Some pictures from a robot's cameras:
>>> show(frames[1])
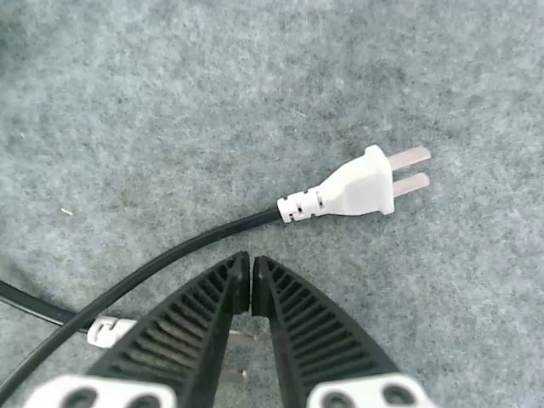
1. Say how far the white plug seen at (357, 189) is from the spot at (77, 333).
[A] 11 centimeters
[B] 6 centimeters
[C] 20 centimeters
[A]
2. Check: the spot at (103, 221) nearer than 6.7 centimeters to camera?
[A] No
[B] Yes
[A]
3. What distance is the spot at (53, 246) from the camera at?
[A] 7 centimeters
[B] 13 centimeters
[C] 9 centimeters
[B]
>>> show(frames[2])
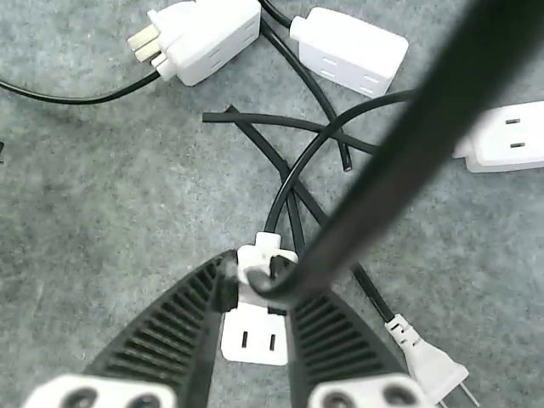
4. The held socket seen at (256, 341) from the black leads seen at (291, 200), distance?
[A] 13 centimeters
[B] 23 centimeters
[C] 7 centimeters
[C]
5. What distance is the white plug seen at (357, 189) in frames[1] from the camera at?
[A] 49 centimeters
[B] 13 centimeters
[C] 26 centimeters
[B]
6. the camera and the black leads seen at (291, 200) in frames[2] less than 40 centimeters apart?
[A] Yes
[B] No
[A]
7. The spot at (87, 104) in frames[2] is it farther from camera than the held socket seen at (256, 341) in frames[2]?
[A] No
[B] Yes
[B]
